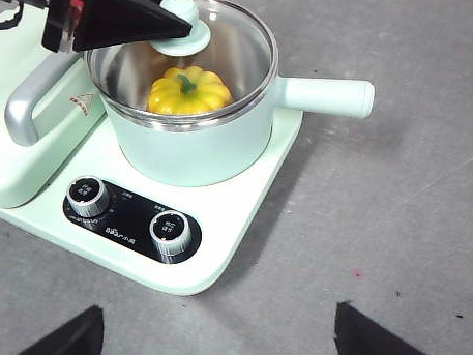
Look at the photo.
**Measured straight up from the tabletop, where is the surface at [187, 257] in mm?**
57 millimeters

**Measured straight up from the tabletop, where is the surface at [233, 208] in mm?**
54 millimeters

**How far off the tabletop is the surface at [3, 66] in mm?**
90 millimeters

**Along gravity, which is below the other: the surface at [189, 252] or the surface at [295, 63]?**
The surface at [295, 63]

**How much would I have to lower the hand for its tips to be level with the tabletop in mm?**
286 millimeters

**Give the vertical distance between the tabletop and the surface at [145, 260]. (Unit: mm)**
56 millimeters

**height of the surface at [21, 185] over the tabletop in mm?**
77 millimeters

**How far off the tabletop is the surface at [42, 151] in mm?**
85 millimeters

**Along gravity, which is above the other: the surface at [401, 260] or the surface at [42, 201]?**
The surface at [42, 201]

